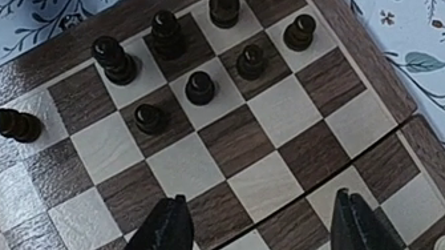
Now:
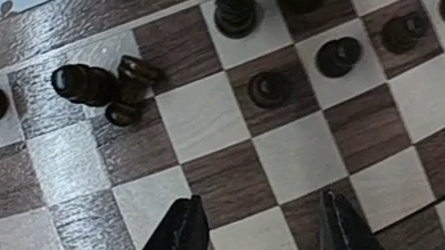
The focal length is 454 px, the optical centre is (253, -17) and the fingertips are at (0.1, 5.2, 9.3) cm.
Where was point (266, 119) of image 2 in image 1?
[153, 143]
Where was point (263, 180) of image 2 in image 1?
[159, 190]
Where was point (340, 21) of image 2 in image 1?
[202, 61]
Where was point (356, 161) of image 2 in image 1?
[230, 167]
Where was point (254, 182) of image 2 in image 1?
[152, 193]
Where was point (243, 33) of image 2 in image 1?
[128, 80]
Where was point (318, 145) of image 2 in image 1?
[198, 158]
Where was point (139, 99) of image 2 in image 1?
[58, 140]
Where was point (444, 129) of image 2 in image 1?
[302, 134]
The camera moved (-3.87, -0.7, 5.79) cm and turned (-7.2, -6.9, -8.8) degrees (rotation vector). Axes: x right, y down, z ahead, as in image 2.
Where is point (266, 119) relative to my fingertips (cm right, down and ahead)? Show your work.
In image 1: (153, 143)
Lens distortion: too large to triangulate
Estimated depth: about 17.6 cm
Right of the camera = (x - centre x) * depth / focal length = (266 - 253) * 17.6 / 454 = 0.5 cm
Down from the camera = (y - centre y) * depth / focal length = (119 - (-17)) * 17.6 / 454 = 5.3 cm
Offset = (right, down, depth) - fingertips = (0.5, 5.3, 17.6) - (0.1, 5.2, 9.3) = (0.4, 0.1, 8.3) cm
Between the fingers? no
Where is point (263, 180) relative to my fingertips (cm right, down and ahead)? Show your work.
In image 1: (159, 190)
Lens distortion: too large to triangulate
Estimated depth: about 16.8 cm
Right of the camera: about 0.4 cm
Down from the camera: about 7.8 cm
Offset = (right, down, depth) - fingertips = (0.4, 7.8, 16.8) - (0.1, 5.2, 9.3) = (0.3, 2.6, 7.5) cm
Between the fingers? no
